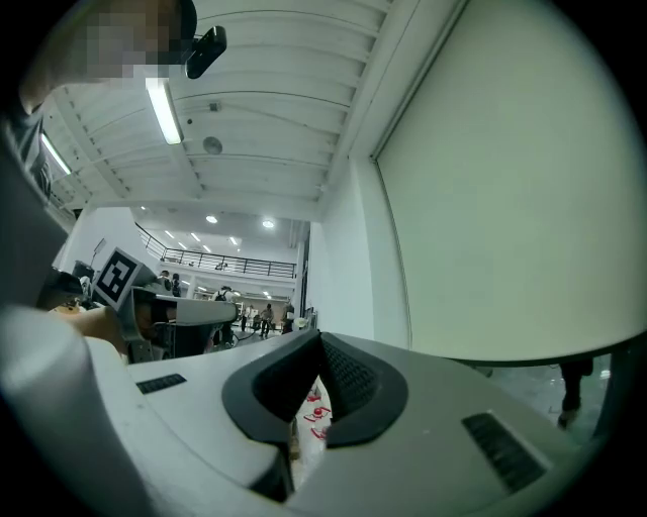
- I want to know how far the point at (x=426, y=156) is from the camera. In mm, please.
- 634 mm
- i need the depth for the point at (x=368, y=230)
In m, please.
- 0.861 m
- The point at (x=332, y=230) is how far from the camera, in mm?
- 1650 mm
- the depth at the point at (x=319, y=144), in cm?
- 136.9 cm
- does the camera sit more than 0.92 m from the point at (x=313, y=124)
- Yes
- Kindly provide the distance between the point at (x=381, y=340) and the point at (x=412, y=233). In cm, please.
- 57.9 cm
